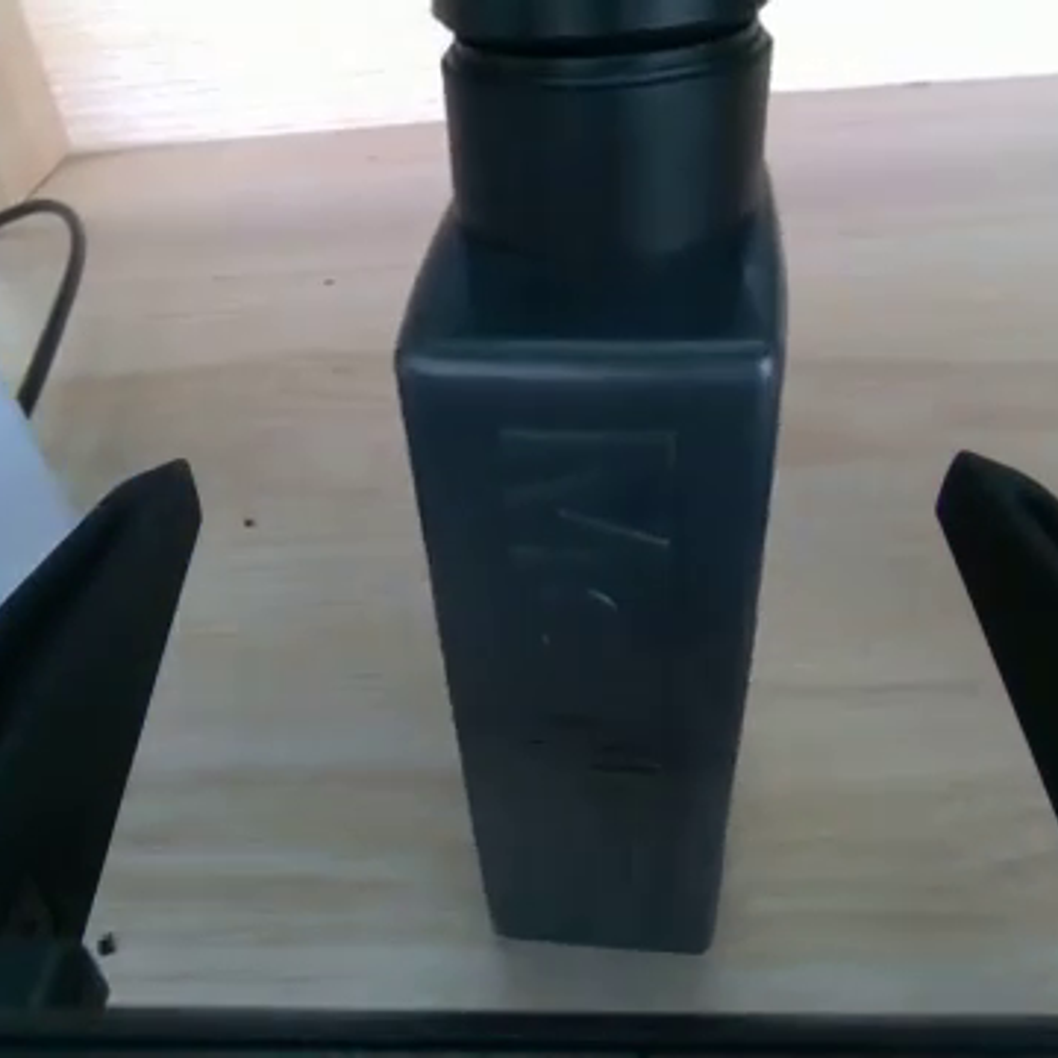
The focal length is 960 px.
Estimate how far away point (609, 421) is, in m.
0.081
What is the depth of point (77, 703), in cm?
8.7
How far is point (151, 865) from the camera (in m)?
0.164
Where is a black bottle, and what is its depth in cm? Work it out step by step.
Position in the image: (589, 342)
Opposite edges: (415, 476), (771, 476)
Size in the image = 771 - 415 = 356 px
Actual size: about 3.2 cm
Distance from the camera = focal length * actual size / size in the image = 960 * 3.2 / 356 = 8.6 cm
